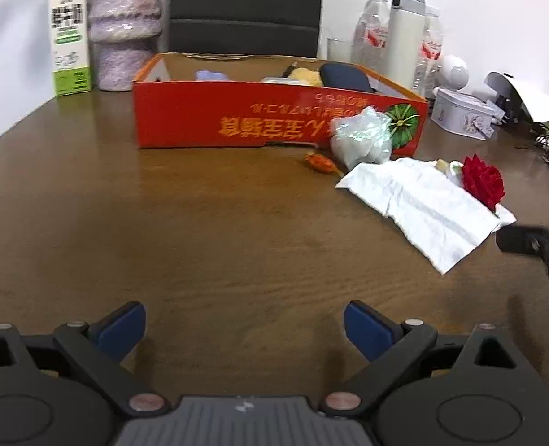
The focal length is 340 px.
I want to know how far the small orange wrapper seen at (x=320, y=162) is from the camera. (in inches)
Roughly 12.0 in.

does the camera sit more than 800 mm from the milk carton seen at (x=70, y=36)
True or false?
False.

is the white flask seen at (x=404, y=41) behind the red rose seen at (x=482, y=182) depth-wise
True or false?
True.

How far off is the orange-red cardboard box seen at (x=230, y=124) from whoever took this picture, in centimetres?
Roughly 31.7 cm from the viewpoint.

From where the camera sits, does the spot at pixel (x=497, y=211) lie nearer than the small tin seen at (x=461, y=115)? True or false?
True.

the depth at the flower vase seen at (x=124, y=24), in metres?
About 0.430 m from the camera.

